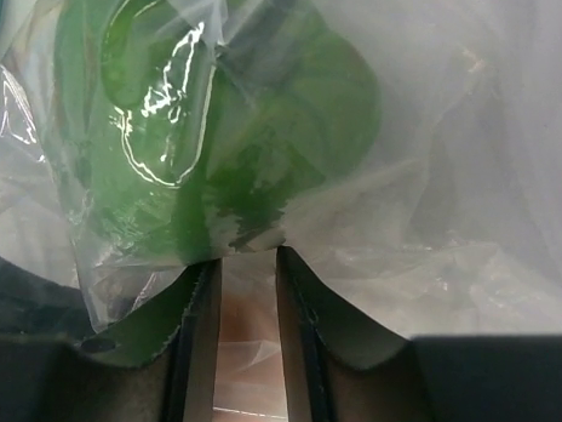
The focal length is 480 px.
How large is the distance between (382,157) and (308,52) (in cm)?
4.0

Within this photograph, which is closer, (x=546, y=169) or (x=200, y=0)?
(x=200, y=0)

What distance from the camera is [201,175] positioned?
102 millimetres

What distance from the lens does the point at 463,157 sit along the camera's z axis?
0.132 meters

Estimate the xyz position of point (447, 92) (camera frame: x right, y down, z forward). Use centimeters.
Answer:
(4.5, -3.2, 12.9)

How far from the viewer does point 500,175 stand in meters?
0.129

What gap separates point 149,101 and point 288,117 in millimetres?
32

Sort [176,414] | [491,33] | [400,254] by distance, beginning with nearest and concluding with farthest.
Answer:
[176,414]
[491,33]
[400,254]

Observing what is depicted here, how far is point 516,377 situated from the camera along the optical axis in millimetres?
34

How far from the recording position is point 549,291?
0.433 ft

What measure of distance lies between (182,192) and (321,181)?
3.7 cm

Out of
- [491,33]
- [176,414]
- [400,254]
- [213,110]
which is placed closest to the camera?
[176,414]

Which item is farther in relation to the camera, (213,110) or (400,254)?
(400,254)

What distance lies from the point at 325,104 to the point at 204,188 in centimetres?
3.7

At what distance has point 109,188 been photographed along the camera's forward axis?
11.3 centimetres

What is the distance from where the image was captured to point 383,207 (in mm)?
143

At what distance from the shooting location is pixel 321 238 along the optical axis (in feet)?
0.496

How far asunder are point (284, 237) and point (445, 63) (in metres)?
0.064

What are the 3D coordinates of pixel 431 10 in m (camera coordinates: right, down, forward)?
(0.040, -0.053, 0.125)

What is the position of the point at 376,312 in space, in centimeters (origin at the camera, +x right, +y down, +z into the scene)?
(3.1, 3.3, 15.9)

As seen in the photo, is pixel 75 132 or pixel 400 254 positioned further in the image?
pixel 400 254

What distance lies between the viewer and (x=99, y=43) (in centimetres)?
10.3

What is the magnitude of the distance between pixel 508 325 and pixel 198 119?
0.106m
